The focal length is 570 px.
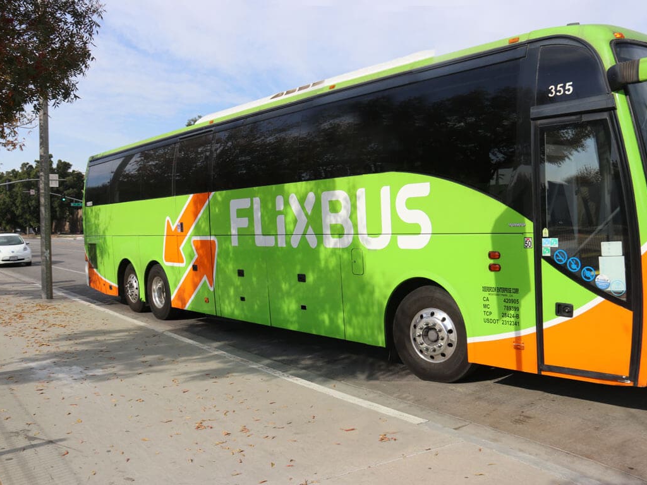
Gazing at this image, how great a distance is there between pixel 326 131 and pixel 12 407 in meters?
4.78

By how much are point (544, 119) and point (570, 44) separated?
0.70 meters

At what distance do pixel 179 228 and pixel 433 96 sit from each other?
602cm

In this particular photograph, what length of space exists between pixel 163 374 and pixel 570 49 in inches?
229

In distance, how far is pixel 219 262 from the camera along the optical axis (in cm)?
965

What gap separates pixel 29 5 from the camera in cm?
859

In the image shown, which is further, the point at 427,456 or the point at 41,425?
the point at 41,425

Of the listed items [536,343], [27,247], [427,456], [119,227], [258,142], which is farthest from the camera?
[27,247]

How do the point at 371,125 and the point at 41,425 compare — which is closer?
the point at 41,425

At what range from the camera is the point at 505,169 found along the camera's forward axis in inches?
219

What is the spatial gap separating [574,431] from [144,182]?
9.52m

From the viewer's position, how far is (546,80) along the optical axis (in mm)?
5310

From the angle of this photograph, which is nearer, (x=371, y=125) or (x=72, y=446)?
(x=72, y=446)

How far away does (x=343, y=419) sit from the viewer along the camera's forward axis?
5360mm

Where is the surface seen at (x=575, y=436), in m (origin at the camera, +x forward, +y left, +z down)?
(4.73, -2.11, 1.62)

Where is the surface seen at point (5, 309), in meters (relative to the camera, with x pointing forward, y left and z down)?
(13.54, 7.42, 1.56)

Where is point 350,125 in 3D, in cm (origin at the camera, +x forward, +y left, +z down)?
(720, -34, -147)

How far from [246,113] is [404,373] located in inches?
186

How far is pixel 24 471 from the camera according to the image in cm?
438

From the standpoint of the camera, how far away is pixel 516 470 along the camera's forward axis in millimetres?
4077

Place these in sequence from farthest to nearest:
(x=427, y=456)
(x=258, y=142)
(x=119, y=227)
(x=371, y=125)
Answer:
1. (x=119, y=227)
2. (x=258, y=142)
3. (x=371, y=125)
4. (x=427, y=456)

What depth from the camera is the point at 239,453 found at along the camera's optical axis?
4.61 meters

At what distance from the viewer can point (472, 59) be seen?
595 centimetres
